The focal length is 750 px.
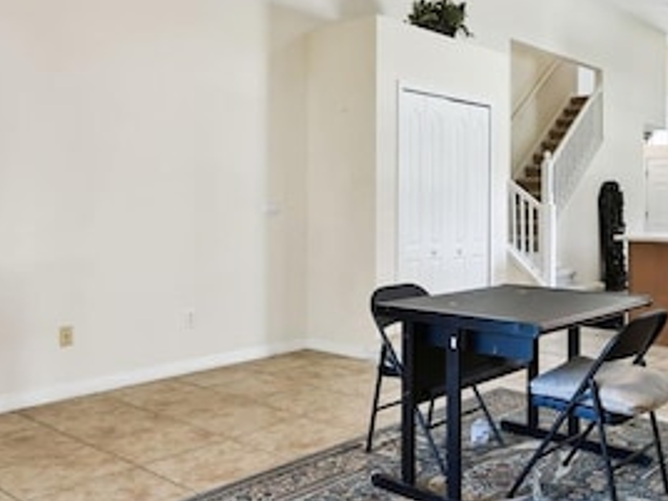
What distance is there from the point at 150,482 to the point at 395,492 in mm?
1039

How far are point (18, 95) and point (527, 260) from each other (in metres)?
4.96

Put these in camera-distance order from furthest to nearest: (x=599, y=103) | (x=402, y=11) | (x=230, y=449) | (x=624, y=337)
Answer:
(x=599, y=103), (x=402, y=11), (x=230, y=449), (x=624, y=337)

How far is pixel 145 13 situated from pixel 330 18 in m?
1.56

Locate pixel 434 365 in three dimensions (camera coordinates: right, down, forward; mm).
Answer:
(444, 485, 3205)

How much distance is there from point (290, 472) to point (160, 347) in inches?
80.3

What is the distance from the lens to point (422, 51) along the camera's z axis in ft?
18.5

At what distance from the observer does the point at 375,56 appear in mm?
5301

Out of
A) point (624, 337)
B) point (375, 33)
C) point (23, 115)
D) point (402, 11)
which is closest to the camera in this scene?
point (624, 337)

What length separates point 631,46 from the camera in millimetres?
9188

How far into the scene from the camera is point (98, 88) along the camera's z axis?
4664 mm

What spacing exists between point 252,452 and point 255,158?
8.13 feet

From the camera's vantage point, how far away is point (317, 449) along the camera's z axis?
3610mm

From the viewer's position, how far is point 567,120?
9.95m

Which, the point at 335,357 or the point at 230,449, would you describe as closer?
the point at 230,449

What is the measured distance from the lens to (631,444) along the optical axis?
11.4ft

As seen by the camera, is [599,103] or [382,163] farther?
[599,103]

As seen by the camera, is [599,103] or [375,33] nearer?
[375,33]

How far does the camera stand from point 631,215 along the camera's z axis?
30.4 ft

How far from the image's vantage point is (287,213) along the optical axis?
5743 mm

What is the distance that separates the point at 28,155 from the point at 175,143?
933 millimetres

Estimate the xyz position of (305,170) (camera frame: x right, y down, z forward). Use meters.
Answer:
(-0.20, -0.63, 5.84)

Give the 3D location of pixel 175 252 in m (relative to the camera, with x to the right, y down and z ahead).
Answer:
(-1.01, 0.00, 5.13)
